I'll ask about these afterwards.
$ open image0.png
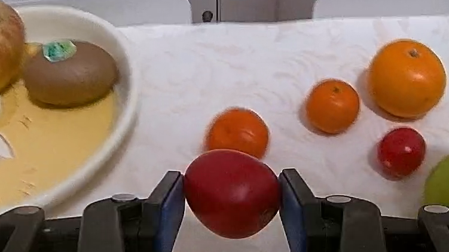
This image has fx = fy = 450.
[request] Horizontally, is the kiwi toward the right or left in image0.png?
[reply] Left
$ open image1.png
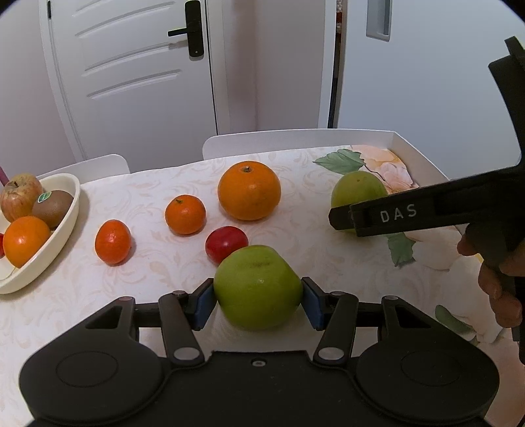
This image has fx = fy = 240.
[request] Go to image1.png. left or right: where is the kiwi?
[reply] Left
